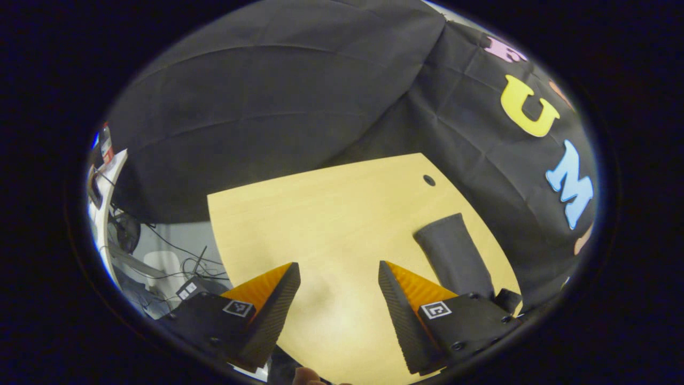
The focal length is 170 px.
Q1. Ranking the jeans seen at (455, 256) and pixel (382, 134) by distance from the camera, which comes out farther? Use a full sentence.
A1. As for the jeans seen at (455, 256) and pixel (382, 134), the farther away is pixel (382, 134).

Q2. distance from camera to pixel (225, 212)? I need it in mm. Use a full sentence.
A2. Pixel (225, 212) sits 304mm from the camera.

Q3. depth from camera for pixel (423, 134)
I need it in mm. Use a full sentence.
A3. The camera depth at pixel (423, 134) is 964mm.

